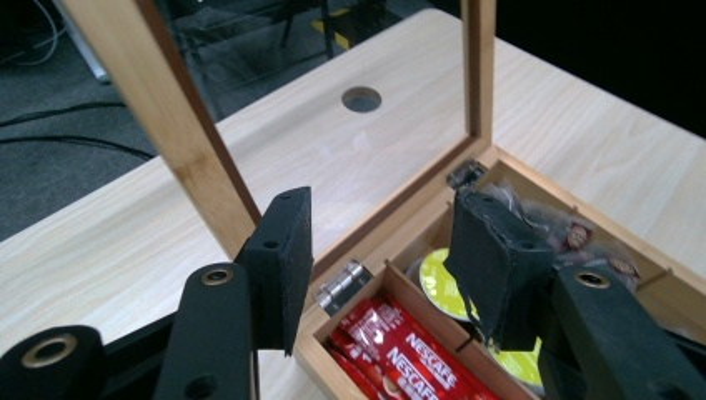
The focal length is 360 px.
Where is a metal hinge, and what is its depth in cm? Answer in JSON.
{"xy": [343, 282], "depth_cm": 23.4}
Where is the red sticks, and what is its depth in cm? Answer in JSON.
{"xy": [400, 354], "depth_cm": 22.6}
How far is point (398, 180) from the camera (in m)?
0.256
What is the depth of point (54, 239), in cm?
32.8
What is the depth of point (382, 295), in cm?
26.8
